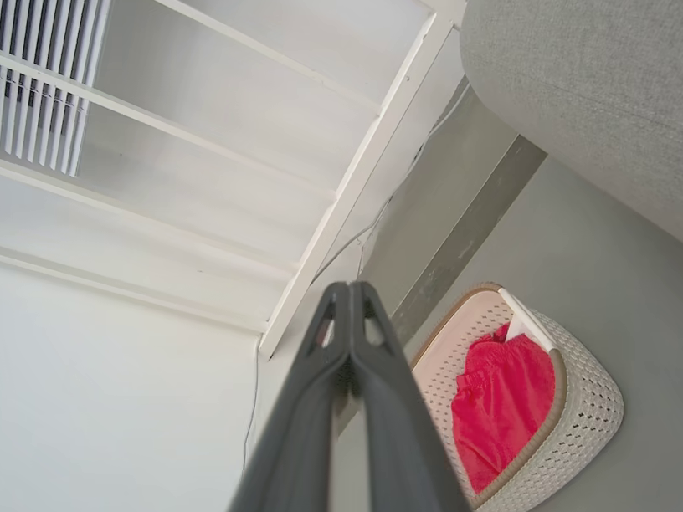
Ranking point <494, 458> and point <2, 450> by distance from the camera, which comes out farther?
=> point <2, 450>
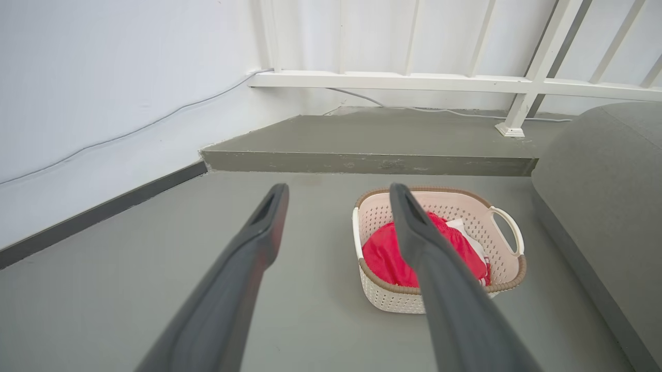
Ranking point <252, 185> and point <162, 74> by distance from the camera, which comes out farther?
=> point <252, 185>
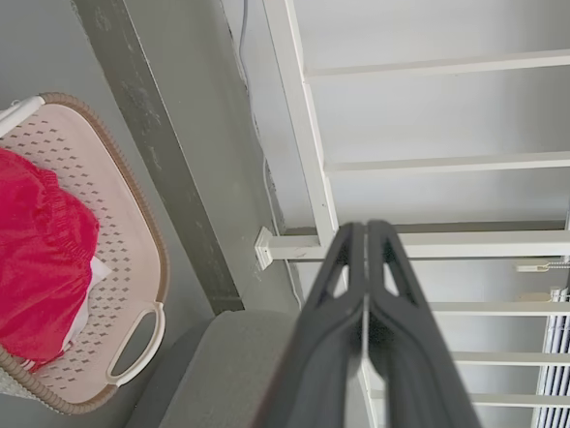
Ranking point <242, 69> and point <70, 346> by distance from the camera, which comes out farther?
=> point <242, 69>
